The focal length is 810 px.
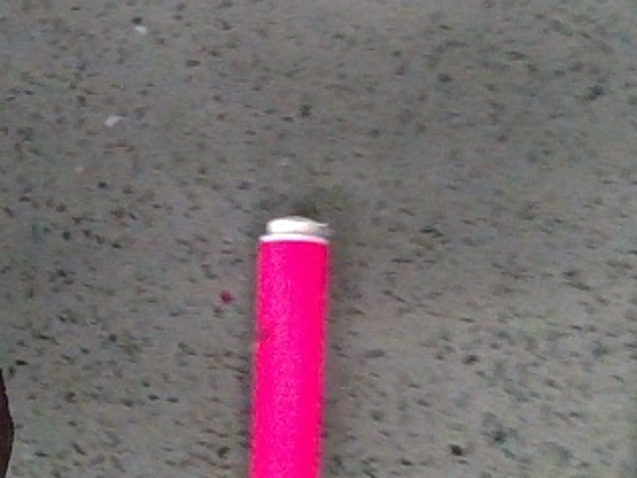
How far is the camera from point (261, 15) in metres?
0.195

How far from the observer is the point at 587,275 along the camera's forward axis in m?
0.187

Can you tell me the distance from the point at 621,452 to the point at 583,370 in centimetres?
1.9

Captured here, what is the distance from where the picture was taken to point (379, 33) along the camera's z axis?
0.194 m

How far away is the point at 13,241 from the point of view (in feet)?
0.625

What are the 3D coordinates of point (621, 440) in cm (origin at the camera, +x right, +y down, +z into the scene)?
(6.6, 4.4, 18.2)

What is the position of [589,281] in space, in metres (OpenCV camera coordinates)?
(0.061, 0.009, 0.186)

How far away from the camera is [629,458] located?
7.16 inches

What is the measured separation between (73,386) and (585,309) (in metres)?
0.119

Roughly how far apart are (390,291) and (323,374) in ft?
0.080

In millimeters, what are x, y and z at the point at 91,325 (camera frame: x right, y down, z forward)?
(-54, 21, 188)

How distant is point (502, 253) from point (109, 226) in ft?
0.303

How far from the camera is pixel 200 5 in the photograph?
19.6 centimetres

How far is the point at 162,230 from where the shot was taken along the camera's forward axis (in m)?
0.190

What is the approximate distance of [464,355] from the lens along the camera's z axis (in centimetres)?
18.5

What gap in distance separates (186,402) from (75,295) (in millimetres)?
37

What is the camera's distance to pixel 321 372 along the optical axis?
0.179 meters
